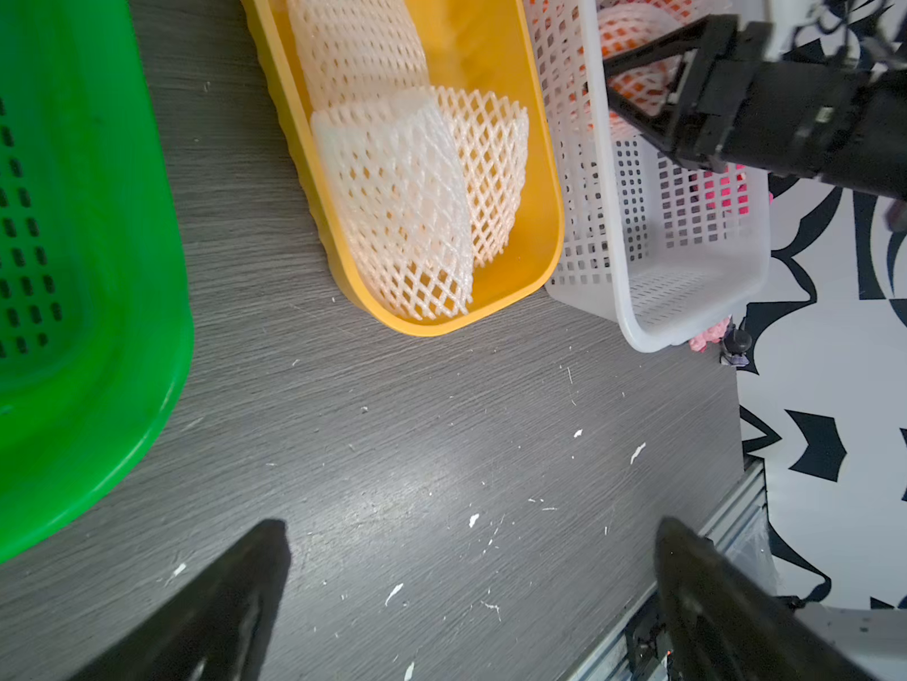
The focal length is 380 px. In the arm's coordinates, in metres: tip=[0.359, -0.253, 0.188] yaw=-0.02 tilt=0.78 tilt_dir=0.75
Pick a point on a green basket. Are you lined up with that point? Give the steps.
Green basket: at (25, 234)
Where the gripper would land if it went straight down: (302, 426)
Error right in the image ≈ -0.117 m
Error up in the image ≈ 0.091 m
Image right, in the arm's axes = (cos(yaw), sin(yaw)) = (cos(-0.02), sin(-0.02)) = (1.000, -0.020)
Image up, in the arm's axes = (-sin(yaw), cos(yaw)) = (0.020, 1.000)
Move = error right × image right + error up × image up = -0.117 × (1.000, -0.020) + 0.091 × (0.020, 1.000) = (-0.115, 0.093) m
Goal = tip + move = (0.359, -0.253) + (-0.115, 0.093) = (0.244, -0.160) m
Length of the move = √((-0.115)² + 0.093²) = 0.148 m
Lined up (within 0.02 m)? 0.148 ≥ 0.02, so no
